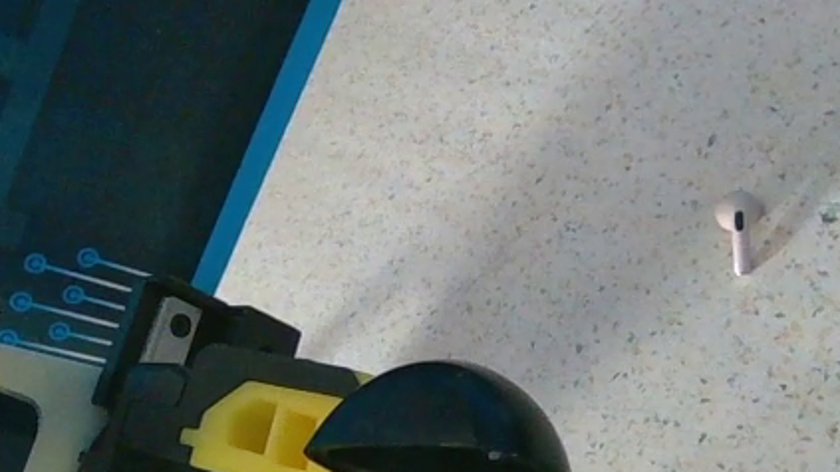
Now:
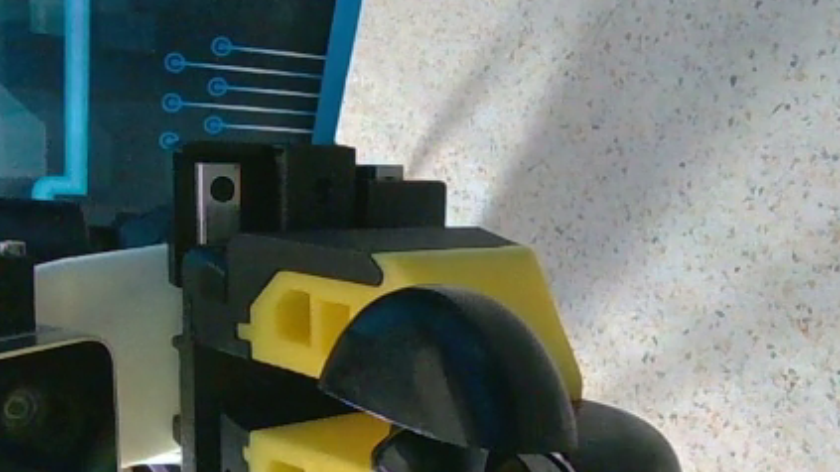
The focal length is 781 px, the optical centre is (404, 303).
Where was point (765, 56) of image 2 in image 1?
[607, 331]
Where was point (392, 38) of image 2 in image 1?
[262, 278]
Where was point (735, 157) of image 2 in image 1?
[579, 415]
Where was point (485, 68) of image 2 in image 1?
[351, 314]
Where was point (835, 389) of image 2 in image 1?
out of view
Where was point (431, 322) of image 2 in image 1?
moved
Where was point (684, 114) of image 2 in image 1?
[534, 373]
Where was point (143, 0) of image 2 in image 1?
[20, 200]
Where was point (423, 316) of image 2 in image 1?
moved
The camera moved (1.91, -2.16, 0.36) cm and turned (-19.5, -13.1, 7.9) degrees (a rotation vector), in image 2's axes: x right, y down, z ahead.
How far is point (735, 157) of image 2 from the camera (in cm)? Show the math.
In image 1: (579, 415)
Lens distortion: small
Corrected for the turn = (579, 415) rotated by (19.5, 13.1, -7.9) degrees = (782, 103)
Disparity in y = 103 − 157 = -54 px
Pixels from centre = 103 − 303 = -200 px
Depth = (focal length × move down − pixels from centre × move ahead) / disparity = (781 × (-2.16) − (-200) × 0.36) / (-54) = (-1686.96 − (-72)) / (-54) = -1614.96 / (-54) = 29.9 cm
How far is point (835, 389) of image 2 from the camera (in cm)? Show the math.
In image 1: out of view, so can't triangulate
Depth ≈ 27.2 cm
